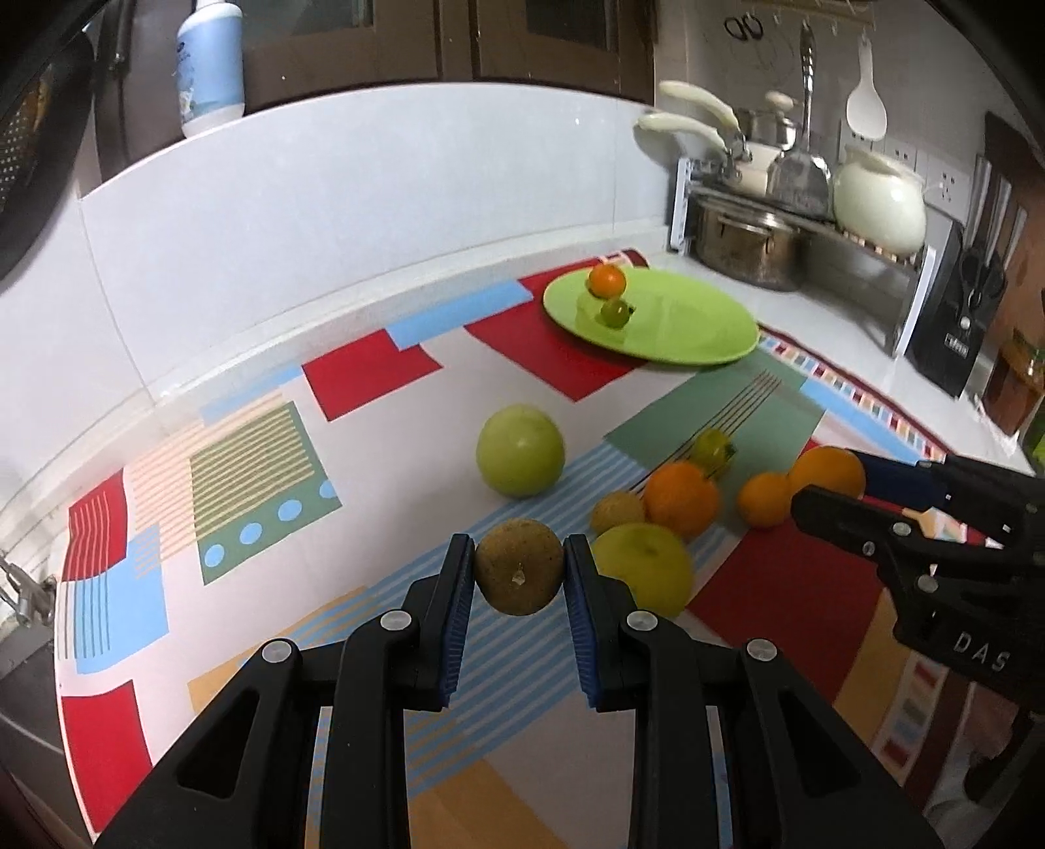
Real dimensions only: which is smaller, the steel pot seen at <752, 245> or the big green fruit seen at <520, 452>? the big green fruit
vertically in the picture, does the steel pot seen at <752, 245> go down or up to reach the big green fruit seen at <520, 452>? down
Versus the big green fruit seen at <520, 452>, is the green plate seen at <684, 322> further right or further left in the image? right
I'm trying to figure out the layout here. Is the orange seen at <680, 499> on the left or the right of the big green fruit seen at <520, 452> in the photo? right
